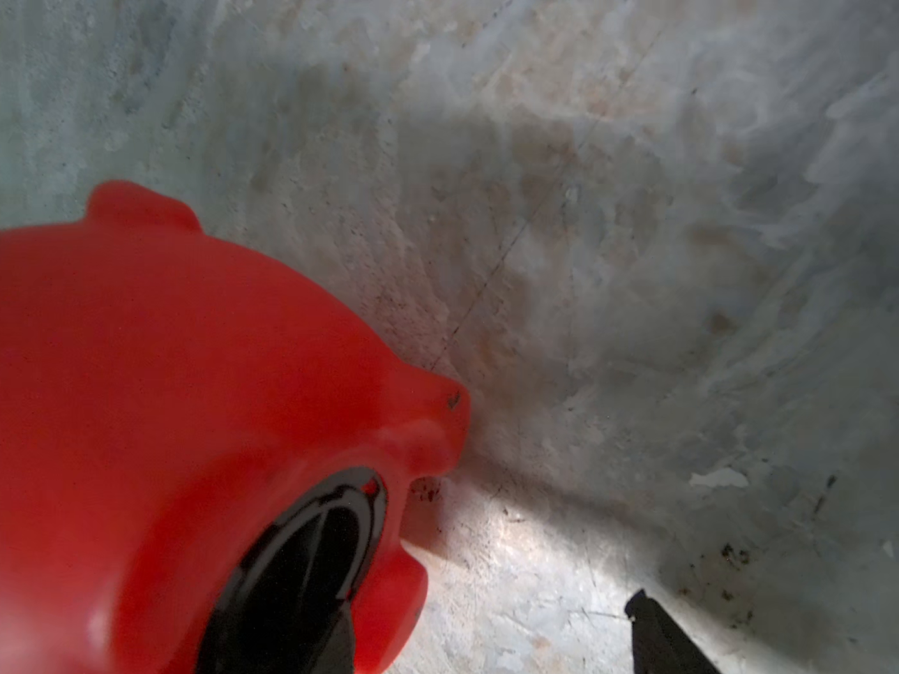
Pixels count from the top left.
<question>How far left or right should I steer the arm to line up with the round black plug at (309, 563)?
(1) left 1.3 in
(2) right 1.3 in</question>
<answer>1</answer>
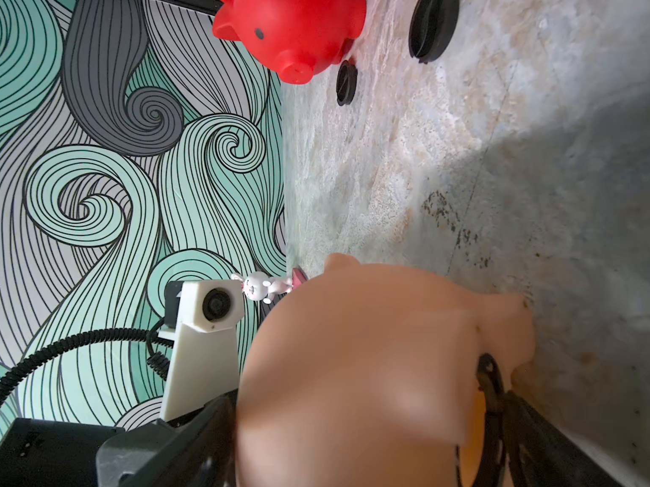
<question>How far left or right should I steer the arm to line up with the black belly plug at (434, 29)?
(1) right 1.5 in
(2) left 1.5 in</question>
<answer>1</answer>
